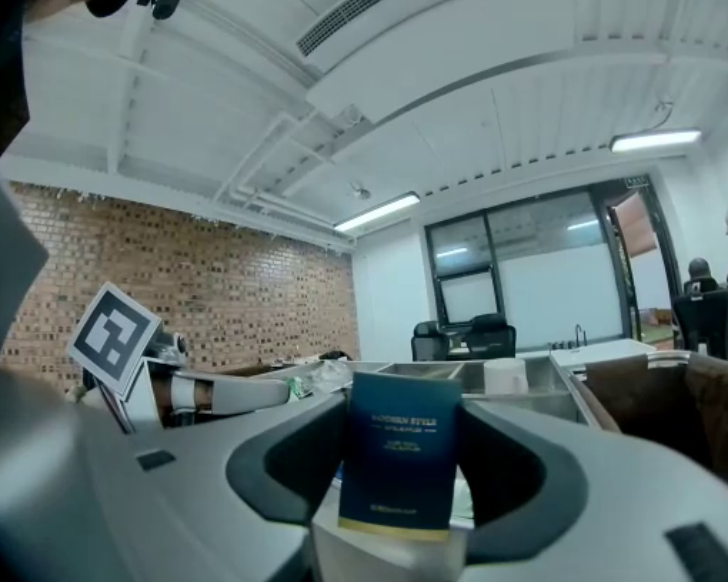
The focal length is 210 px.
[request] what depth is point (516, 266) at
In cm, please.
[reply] Approx. 240.7 centimeters
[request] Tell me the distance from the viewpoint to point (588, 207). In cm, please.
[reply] Approx. 177.7 centimeters
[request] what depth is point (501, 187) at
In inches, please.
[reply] Approx. 87.3 inches
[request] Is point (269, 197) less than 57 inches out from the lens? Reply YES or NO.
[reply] NO
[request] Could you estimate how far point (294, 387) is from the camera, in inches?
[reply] Approx. 24.6 inches
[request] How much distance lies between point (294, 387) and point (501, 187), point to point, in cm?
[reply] Approx. 299.0 centimeters
